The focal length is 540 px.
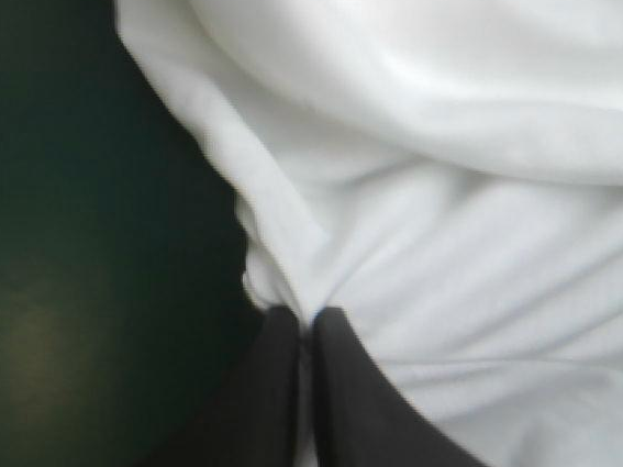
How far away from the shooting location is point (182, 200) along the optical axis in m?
0.196

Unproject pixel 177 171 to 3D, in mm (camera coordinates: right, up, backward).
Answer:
(-49, 22, -196)

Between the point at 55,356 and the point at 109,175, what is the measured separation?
0.066 meters

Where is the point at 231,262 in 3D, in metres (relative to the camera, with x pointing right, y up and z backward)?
(-0.029, -0.010, -0.197)

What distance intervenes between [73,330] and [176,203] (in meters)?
0.057

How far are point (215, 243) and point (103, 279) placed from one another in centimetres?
4.1

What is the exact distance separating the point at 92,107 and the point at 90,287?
0.065 m

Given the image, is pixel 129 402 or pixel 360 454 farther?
pixel 129 402

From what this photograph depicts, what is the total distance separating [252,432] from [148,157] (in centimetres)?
14.3

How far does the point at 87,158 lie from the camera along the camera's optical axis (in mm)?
194

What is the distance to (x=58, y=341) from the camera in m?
0.194

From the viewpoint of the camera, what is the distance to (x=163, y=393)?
0.195 metres

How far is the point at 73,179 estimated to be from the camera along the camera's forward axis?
0.194 metres

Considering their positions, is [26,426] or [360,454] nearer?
[360,454]

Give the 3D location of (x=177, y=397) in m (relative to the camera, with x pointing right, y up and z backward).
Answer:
(-0.048, -0.058, -0.197)

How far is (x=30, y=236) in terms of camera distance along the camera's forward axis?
0.633ft

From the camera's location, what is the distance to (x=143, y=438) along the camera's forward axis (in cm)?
19.7

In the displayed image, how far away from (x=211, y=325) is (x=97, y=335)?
0.131 feet

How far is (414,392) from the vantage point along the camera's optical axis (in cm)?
16.8

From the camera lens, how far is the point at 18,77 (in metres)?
0.192
